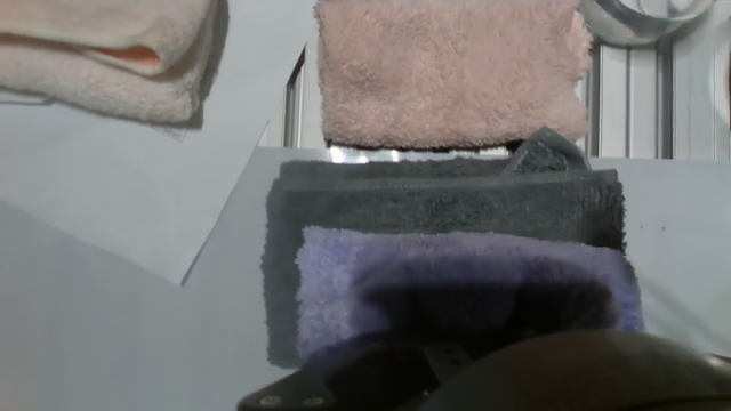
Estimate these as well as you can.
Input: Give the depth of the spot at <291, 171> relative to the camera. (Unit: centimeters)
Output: Close to 28.8 cm.
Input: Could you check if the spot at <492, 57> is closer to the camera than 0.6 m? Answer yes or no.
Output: Yes.
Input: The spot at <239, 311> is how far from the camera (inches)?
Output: Roughly 12.3 in from the viewpoint.
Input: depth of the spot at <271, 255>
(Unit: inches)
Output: It's roughly 10.3 in from the lens.
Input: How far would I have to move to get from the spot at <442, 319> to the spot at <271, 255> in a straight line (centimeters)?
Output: About 12.8 cm apart.
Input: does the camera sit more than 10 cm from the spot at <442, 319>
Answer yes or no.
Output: Yes.
